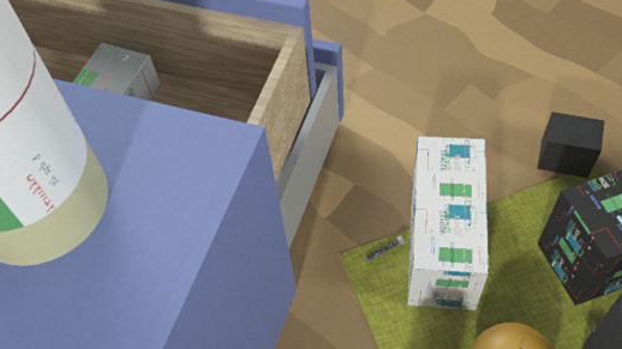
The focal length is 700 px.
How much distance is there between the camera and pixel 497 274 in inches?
25.75

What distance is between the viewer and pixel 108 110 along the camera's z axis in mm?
467

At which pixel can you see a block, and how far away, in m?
(570, 144), 0.674 m

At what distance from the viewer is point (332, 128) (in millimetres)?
728

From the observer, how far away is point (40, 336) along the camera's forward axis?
14.90 inches

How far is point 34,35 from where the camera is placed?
66.0 cm

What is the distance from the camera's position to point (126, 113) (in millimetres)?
465

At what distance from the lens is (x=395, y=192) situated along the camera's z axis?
2.341 ft

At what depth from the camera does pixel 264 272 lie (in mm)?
534
